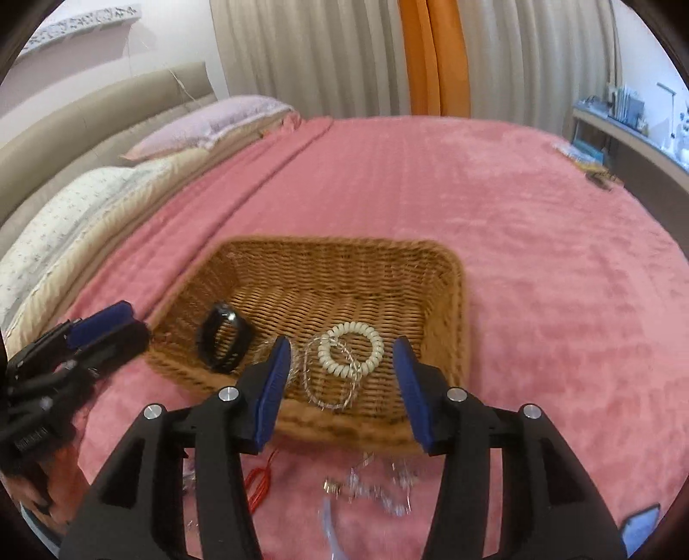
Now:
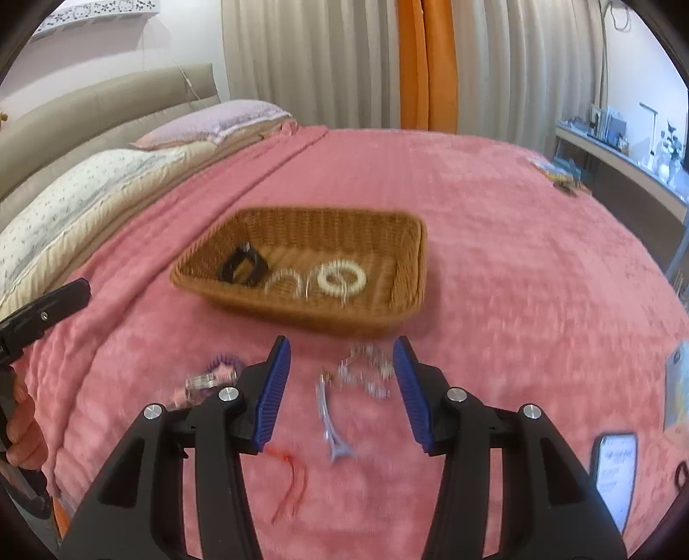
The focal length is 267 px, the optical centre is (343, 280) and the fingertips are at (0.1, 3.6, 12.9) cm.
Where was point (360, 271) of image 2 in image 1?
[375, 336]
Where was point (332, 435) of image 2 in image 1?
[338, 555]
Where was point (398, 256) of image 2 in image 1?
[426, 305]
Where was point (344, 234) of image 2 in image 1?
[353, 273]
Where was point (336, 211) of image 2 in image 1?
[341, 243]
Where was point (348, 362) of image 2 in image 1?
[360, 470]
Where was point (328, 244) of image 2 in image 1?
[333, 287]
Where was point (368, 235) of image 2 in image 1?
[385, 275]
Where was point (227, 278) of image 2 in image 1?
[208, 344]
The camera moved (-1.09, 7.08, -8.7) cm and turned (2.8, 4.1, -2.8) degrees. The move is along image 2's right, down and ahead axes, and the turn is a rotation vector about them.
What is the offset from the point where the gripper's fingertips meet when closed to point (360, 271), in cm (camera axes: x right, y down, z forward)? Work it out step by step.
Same point in image 1: (375, 336)
Lens distortion: small
Without the rotation = (375, 336) rotated by (-2.8, -4.1, 2.8) degrees = (353, 350)
Parallax in y = 350 − 271 = 79 px
Pixels from centre = 350 − 280 = 70 px
Depth = (focal length × move down − pixels from centre × move ahead) / parallax = (267 × 7.08 − 70 × (-8.7)) / 79 = (1890.36 − (-609)) / 79 = 2499.36 / 79 = 31.6 cm
Right of the camera = (x − centre x) × depth / focal length = (360 − 343) × 31.6 / 267 = 2.0 cm
Down from the camera = (y − centre y) × depth / focal length = (271 − 280) × 31.6 / 267 = -1.1 cm
Offset = (right, down, depth) − fingertips = (2.0, -1.1, 31.6) − (0.1, 3.6, 12.9) = (1.9, -4.7, 18.7) cm
Between the fingers? no
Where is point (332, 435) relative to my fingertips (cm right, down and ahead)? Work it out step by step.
Same point in image 1: (338, 555)
Lens distortion: too large to triangulate
Depth ≈ 18.7 cm
Right of the camera ≈ -0.9 cm
Down from the camera ≈ 12.4 cm
Offset = (right, down, depth) − fingertips = (-0.9, 12.4, 18.7) − (0.1, 3.6, 12.9) = (-1.0, 8.8, 5.8) cm
Between the fingers? no
